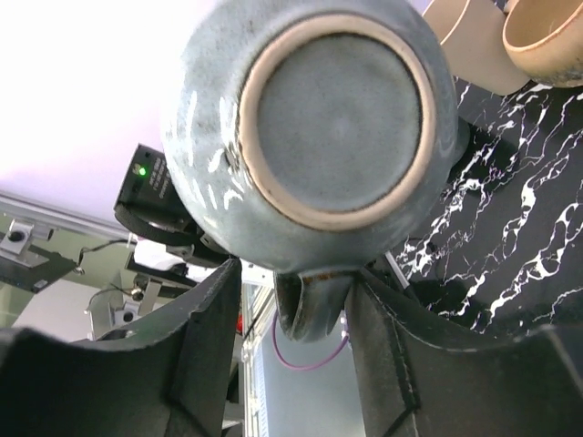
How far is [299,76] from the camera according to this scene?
8.5 centimetres

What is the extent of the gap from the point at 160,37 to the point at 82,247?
502mm

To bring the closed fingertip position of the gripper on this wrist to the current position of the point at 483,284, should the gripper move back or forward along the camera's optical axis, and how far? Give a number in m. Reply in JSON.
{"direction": "forward", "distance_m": 0.231}

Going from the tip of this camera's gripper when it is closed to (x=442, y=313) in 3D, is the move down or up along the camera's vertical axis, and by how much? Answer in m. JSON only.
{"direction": "down", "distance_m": 0.088}

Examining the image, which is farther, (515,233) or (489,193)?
(489,193)

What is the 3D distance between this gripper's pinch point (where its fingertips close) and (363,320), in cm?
5.0

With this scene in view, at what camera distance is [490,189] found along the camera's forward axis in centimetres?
41.1

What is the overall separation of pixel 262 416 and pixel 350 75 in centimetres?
82.5

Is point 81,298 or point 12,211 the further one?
point 81,298

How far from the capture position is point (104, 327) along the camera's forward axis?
775 mm

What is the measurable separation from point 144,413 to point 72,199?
770 millimetres

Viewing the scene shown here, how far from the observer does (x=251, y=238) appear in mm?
99

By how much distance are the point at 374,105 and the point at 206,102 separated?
0.042m

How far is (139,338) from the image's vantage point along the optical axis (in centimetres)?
7.1

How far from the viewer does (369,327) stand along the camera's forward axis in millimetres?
96

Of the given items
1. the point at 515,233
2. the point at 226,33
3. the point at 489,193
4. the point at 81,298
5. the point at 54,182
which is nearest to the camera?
the point at 226,33

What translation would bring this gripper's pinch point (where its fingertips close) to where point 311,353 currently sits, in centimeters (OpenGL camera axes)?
(3.2, -22.5, -51.4)

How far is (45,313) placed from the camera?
219.2 cm

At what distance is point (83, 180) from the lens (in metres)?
0.685

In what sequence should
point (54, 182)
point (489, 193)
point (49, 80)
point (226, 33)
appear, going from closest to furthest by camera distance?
1. point (226, 33)
2. point (489, 193)
3. point (49, 80)
4. point (54, 182)

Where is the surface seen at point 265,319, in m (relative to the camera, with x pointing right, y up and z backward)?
(-0.078, -0.255, -0.942)

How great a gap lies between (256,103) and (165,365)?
0.196 ft

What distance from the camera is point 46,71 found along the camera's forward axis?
0.580 m

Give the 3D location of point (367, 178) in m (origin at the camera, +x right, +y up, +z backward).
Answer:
(0.018, 0.011, -0.091)

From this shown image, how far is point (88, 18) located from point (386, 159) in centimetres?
65.2

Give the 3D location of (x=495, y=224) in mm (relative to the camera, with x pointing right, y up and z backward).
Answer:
(220, -2, -390)

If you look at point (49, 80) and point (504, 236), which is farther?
point (49, 80)
